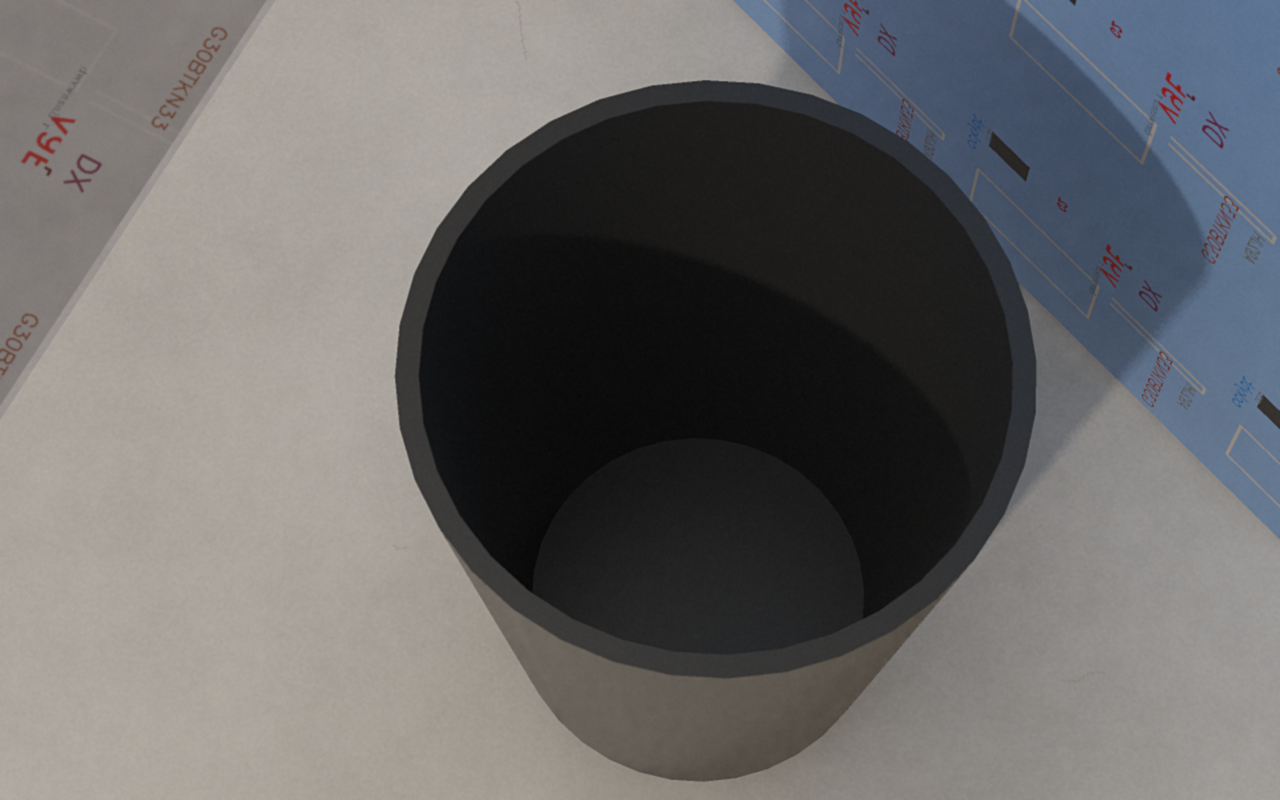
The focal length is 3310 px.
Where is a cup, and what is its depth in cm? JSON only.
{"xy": [713, 411], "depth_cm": 50.2}
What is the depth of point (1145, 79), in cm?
44.0
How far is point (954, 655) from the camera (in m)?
0.502
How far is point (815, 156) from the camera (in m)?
0.434
